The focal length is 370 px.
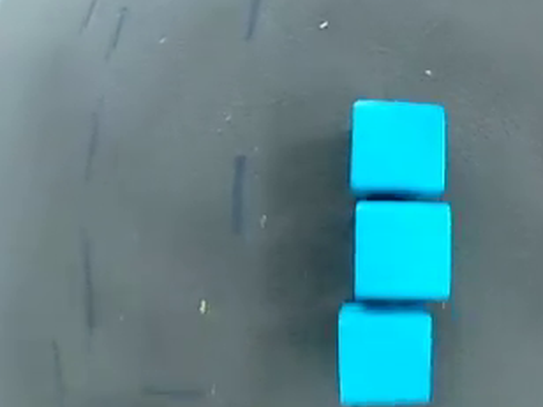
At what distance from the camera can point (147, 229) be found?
0.540ft

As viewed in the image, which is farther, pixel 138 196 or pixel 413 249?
pixel 138 196

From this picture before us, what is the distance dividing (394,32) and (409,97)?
3.5 centimetres

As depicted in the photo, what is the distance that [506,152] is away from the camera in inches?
5.19

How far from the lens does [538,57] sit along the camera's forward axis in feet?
0.441

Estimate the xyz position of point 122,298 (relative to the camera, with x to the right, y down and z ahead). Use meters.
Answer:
(-0.073, 0.040, 0.164)

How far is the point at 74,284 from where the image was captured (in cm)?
17.3

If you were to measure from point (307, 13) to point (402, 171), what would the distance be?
0.101 m

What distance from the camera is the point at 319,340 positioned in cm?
13.9

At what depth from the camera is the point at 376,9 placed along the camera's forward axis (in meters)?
0.156

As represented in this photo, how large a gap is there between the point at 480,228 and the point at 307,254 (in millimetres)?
70

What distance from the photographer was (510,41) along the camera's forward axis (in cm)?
13.9

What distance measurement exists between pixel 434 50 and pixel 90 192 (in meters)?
0.174

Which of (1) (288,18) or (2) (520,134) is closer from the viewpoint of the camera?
(2) (520,134)

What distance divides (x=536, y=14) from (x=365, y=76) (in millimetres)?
99

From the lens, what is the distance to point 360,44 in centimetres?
15.4

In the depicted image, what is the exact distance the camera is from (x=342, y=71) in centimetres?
15.4

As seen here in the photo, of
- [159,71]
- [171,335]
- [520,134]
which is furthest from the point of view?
[159,71]

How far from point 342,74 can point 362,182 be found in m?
0.063

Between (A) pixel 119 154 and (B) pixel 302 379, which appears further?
(A) pixel 119 154

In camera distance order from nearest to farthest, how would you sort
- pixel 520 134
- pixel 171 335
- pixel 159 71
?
pixel 520 134
pixel 171 335
pixel 159 71

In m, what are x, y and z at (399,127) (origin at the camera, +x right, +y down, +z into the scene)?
(0.040, -0.026, 0.114)

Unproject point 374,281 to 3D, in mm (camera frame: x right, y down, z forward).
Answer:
(31, 24, 108)
